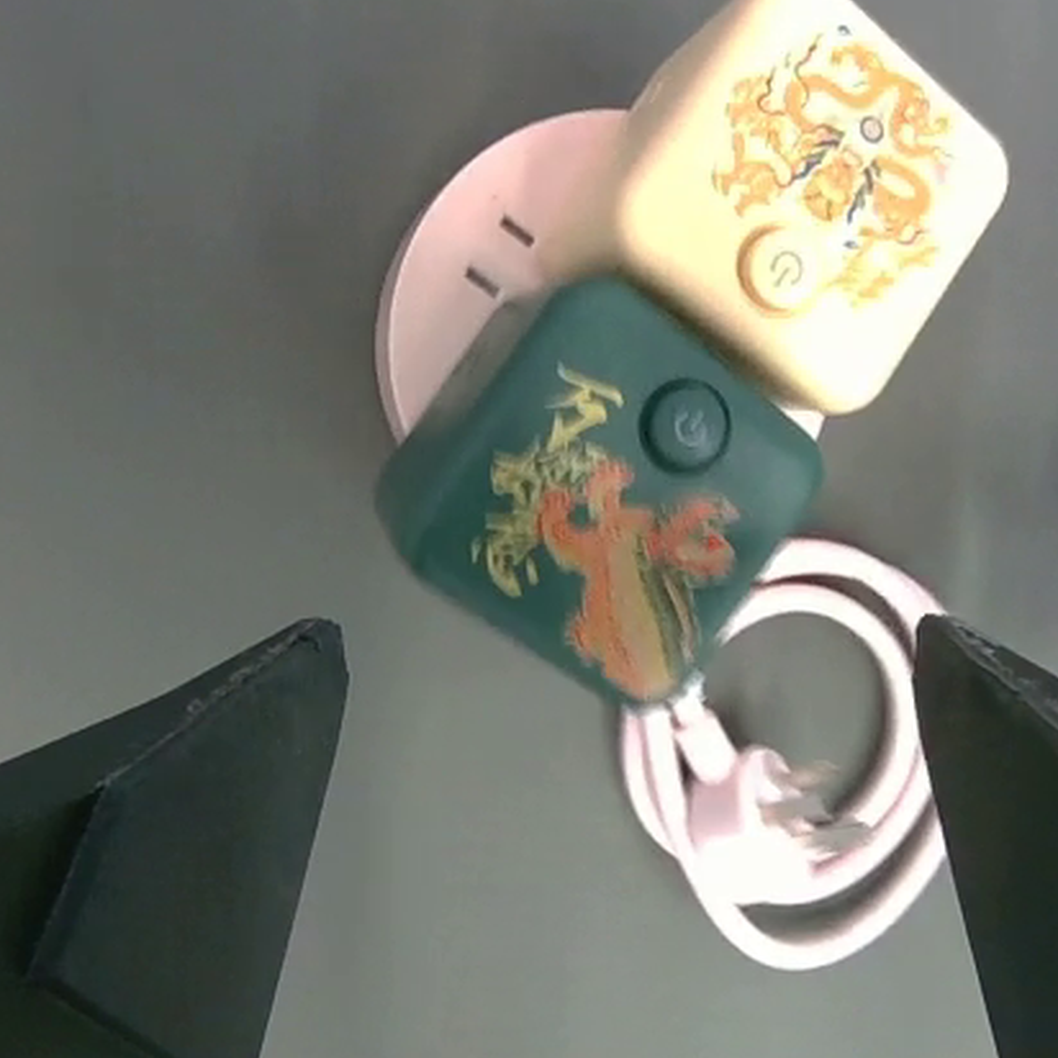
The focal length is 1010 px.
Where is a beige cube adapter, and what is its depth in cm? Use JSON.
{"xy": [797, 191], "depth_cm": 16.1}
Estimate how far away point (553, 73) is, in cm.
23.4
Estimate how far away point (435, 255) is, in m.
0.21
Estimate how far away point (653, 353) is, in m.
0.16
